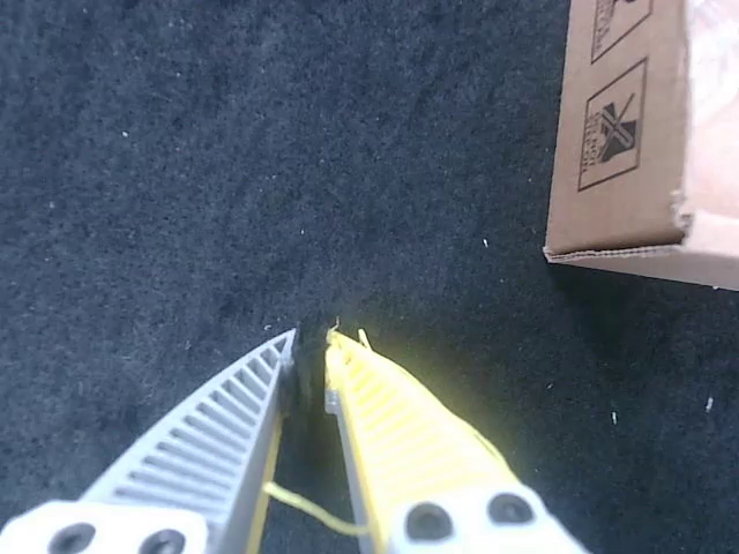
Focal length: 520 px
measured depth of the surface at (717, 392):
0.145 meters.
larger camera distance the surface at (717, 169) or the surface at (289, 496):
The surface at (717, 169).
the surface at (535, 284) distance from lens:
0.142 meters.
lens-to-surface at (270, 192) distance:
0.137 meters.
